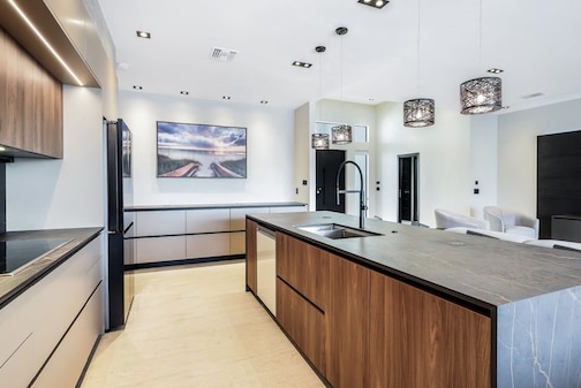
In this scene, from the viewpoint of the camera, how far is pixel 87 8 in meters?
2.32

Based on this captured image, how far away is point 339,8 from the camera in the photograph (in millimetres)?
2787

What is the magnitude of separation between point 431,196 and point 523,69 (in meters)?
3.52

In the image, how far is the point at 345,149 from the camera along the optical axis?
7843mm

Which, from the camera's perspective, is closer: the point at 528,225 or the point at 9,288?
the point at 9,288

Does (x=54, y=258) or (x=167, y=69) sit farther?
(x=167, y=69)

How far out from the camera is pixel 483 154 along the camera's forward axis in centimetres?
646

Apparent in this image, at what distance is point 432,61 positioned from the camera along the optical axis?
4.00 metres

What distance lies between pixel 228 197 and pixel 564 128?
6281 mm

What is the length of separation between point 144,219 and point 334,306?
385 cm

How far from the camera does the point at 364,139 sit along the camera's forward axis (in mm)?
8215

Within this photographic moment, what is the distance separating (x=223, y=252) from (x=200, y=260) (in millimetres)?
369

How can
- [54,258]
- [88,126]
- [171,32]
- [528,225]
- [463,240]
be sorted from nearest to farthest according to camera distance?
[54,258], [463,240], [88,126], [171,32], [528,225]

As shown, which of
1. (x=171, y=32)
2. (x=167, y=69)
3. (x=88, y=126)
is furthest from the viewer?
(x=167, y=69)

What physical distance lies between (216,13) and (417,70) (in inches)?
113

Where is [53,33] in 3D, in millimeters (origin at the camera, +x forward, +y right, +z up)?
(1842, -1308, 892)

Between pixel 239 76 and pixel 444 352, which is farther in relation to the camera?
pixel 239 76

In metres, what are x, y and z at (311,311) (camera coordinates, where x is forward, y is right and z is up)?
(2.09, 0.15, -0.77)

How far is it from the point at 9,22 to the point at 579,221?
285 inches

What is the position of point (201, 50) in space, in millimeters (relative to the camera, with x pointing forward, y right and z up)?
(3721, -1015, 1663)

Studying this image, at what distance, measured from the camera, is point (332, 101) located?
24.7 ft

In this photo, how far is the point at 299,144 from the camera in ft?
20.1

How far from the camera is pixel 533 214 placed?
19.6 ft
